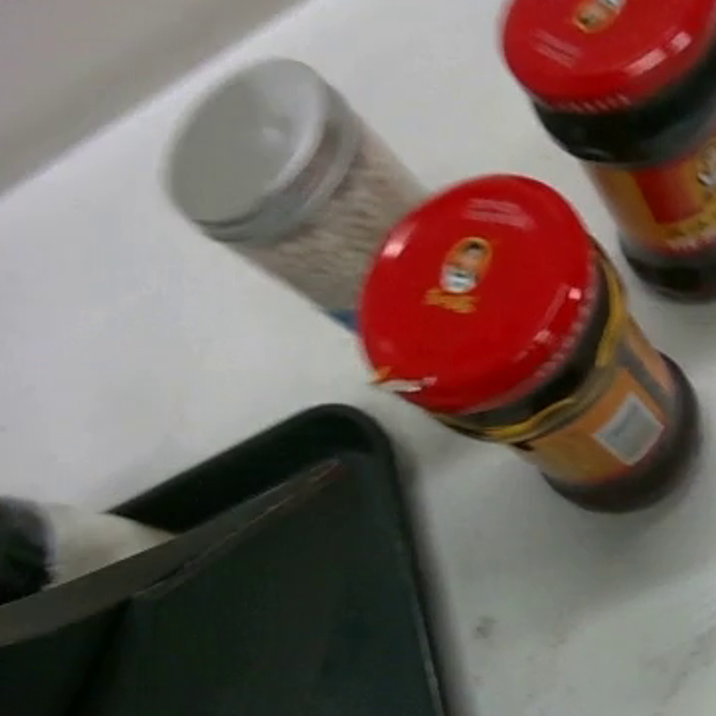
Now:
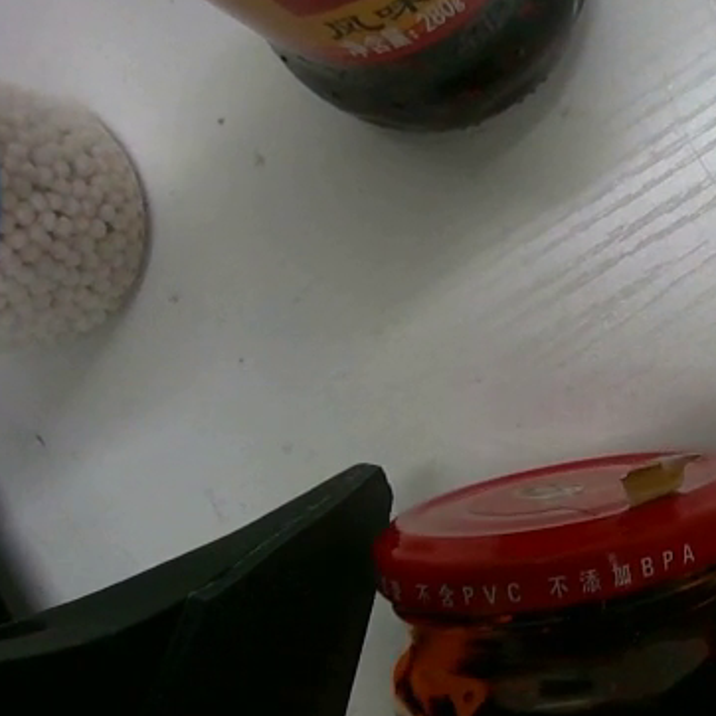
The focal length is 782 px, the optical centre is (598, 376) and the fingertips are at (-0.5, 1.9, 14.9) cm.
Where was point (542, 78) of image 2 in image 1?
out of view
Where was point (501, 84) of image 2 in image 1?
out of view
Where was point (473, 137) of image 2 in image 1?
[710, 309]
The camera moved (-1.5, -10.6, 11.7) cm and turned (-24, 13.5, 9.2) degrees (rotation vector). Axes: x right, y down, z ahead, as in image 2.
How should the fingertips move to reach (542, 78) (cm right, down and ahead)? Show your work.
Match in image 1: out of view, so can't triangulate
Depth ≈ 15.5 cm
Right of the camera = (x - centre x) * depth / focal length = (542 - 598) * 15.5 / 782 = -1.1 cm
Down from the camera = (y - centre y) * depth / focal length = (78 - 376) * 15.5 / 782 = -5.9 cm
From the fingertips = (right, down, depth) - fingertips = (-1.1, -5.9, 15.5) - (-0.5, 1.9, 14.9) = (-0.6, -7.8, 0.6) cm
Between the fingers? no
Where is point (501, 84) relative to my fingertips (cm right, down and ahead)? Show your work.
Match in image 1: out of view, so can't triangulate
Depth ≈ 14.4 cm
Right of the camera = (x - centre x) * depth / focal length = (501 - 598) * 14.4 / 782 = -1.8 cm
Down from the camera = (y - centre y) * depth / focal length = (84 - 376) * 14.4 / 782 = -5.4 cm
From the fingertips = (right, down, depth) - fingertips = (-1.8, -5.4, 14.4) - (-0.5, 1.9, 14.9) = (-1.3, -7.3, -0.5) cm
Between the fingers? no
